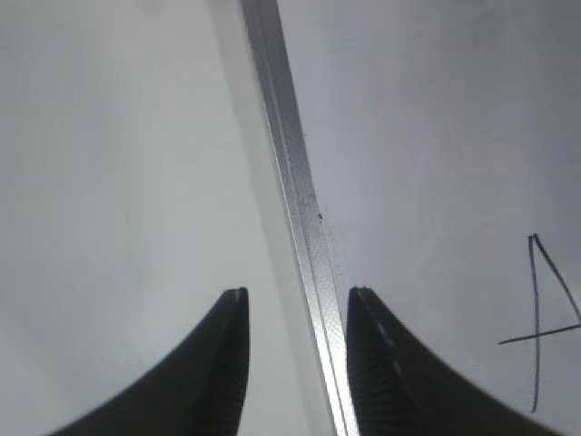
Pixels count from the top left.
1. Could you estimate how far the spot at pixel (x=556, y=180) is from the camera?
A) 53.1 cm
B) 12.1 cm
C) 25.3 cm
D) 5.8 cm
C
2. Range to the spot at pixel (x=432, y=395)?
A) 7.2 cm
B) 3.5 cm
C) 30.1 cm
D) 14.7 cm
A
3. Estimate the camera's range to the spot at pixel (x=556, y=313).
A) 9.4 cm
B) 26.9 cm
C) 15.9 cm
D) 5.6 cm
B
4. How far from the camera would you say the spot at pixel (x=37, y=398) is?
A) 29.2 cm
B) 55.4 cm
A
